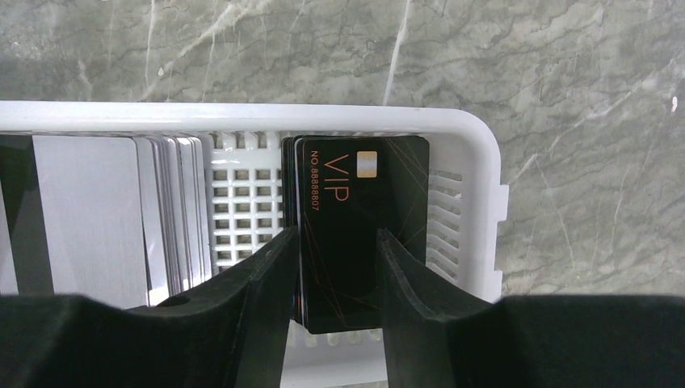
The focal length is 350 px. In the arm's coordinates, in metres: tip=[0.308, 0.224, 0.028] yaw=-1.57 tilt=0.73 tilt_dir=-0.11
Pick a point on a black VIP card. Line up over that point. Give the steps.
Black VIP card: at (363, 174)
Spot straight below the gripper: (335, 236)
Offset right in the picture ~ 0.011 m
Offset up in the picture ~ 0.027 m
Picture right, in the arm's axes = (cos(yaw), sin(yaw)) = (cos(-1.57), sin(-1.57)) = (0.001, -1.000)
Picture up, in the arm's axes = (-sin(yaw), cos(yaw)) = (1.000, 0.001)
Move = offset right * picture right + offset up * picture up = 0.011 * (0.001, -1.000) + 0.027 * (1.000, 0.001) = (0.027, -0.011) m
Target = tip + move = (0.308, 0.224) + (0.027, -0.011) = (0.335, 0.213) m
Length of the move = sqrt(0.027**2 + (-0.011)**2) = 0.029 m
Lined up before the move (within 0.02 m)? 0.029 >= 0.02, so no
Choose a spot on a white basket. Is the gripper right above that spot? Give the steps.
White basket: at (331, 360)
Spot straight below the gripper: (335, 236)
Offset right in the picture ~ -0.001 m
Offset up in the picture ~ -0.073 m
Picture right, in the arm's axes = (cos(yaw), sin(yaw)) = (cos(-1.57), sin(-1.57)) = (0.001, -1.000)
Picture up, in the arm's axes = (-sin(yaw), cos(yaw)) = (1.000, 0.001)
Move = offset right * picture right + offset up * picture up = -0.001 * (0.001, -1.000) + (-0.073) * (1.000, 0.001) = (-0.073, 0.001) m
Target = tip + move = (0.308, 0.224) + (-0.073, 0.001) = (0.235, 0.225) m
Length of the move = sqrt((-0.073)**2 + 0.001**2) = 0.073 m
Lined up (within 0.02 m)? 0.073 >= 0.02, so no
